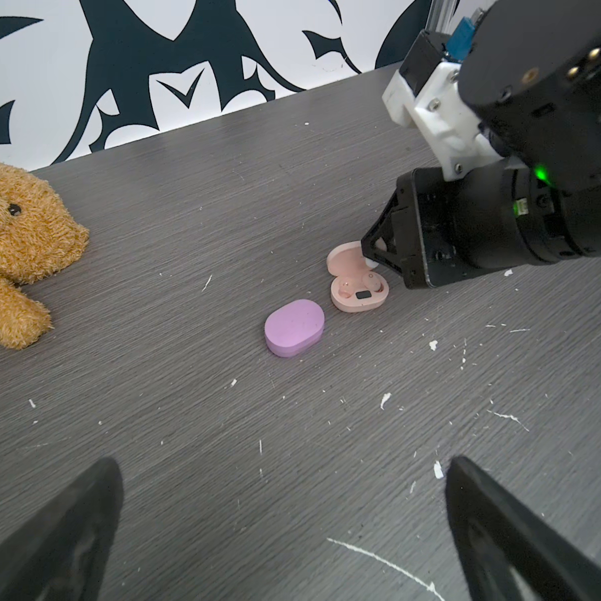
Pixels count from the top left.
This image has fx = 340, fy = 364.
Q1. Please say distance from gripper finger tip until the case located at column 351, row 302. (in metres)
A1. 0.255 meters

